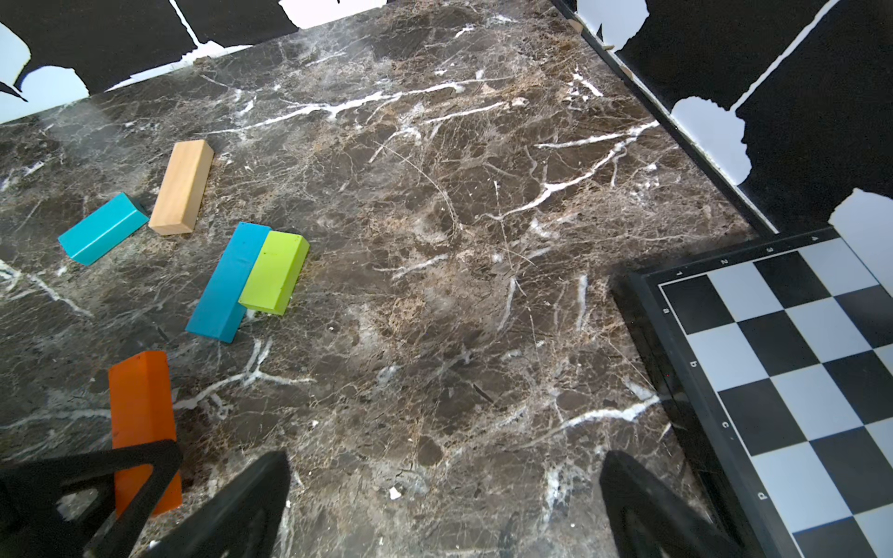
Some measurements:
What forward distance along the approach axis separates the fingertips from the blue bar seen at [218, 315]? Counting only the direction the gripper points, the blue bar seen at [218, 315] is ahead of the jaw tips by 13.6cm.
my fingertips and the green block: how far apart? The distance separating the green block from the fingertips is 20.2cm.
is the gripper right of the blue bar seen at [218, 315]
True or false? true
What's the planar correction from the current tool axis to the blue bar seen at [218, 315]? The in-plane displacement from the gripper axis to the blue bar seen at [218, 315] amounts to 16.8cm left and 3.4cm down.
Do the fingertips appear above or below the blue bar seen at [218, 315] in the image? In the image, the fingertips are below the blue bar seen at [218, 315].
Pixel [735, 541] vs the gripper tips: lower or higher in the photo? Pixel [735, 541] is lower in the photo.
